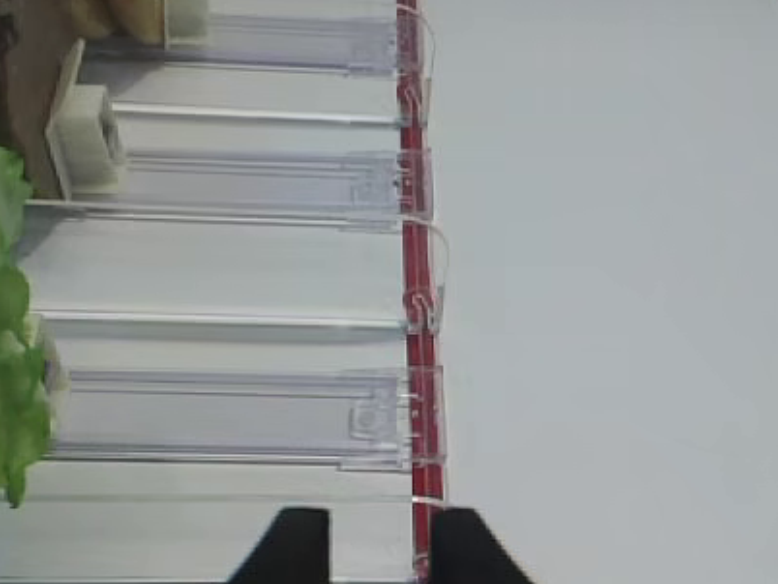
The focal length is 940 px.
The red strip: still ahead of the fingertips after they advance 0.2 metres in the direction they face? Yes or no?
Answer: yes
quick check: the red strip left or right of the tool tip
Answer: right
